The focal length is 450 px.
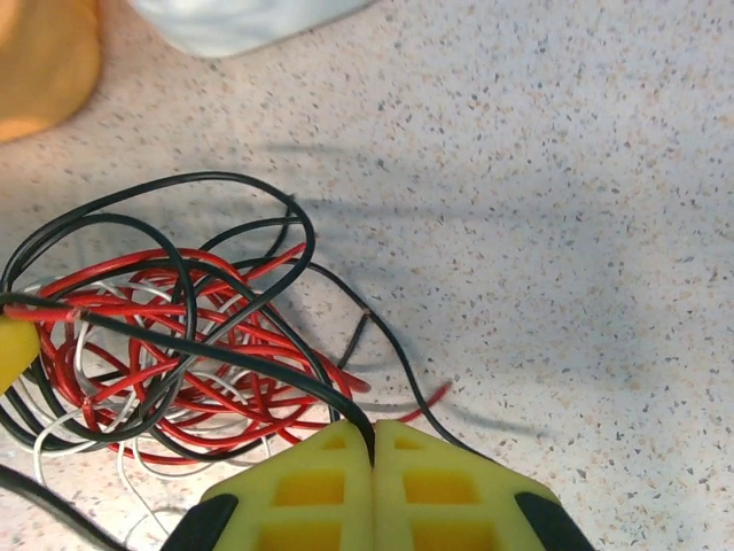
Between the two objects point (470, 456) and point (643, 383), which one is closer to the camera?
point (470, 456)

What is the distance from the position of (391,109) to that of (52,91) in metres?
0.170

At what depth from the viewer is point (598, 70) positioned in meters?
0.223

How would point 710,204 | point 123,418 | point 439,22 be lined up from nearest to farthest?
1. point 123,418
2. point 710,204
3. point 439,22

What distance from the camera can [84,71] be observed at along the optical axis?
0.760ft

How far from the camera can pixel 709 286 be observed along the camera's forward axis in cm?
20.0

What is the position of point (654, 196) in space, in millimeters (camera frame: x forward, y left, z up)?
(209, -135, 39)

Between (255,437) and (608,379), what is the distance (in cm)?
15.6

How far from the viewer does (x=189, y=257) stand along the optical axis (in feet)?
0.582

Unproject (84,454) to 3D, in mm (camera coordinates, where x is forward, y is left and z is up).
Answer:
(215, 138, -84)

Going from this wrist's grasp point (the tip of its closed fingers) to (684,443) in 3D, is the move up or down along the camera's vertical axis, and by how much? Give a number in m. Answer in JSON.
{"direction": "down", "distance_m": 0.035}

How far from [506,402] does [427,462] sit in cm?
14.0

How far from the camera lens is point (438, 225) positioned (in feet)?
0.714

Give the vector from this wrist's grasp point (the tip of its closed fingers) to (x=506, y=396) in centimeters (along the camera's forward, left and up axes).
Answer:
(10.8, -6.0, -1.8)

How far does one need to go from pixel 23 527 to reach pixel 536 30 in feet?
1.158

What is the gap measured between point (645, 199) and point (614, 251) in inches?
1.19

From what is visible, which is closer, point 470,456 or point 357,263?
point 470,456

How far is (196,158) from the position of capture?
0.238 metres

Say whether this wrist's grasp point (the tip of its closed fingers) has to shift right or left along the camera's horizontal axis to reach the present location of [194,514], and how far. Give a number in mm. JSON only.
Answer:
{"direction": "left", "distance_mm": 25}

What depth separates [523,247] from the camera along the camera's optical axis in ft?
0.694

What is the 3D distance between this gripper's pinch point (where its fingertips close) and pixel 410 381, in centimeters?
11.3

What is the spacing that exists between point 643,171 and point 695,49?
0.070 metres

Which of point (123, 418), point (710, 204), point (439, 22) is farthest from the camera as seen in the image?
point (439, 22)

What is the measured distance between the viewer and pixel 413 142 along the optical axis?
0.744 ft

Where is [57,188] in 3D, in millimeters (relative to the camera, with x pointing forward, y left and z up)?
(244, 170, 50)

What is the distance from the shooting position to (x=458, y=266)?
0.700 feet
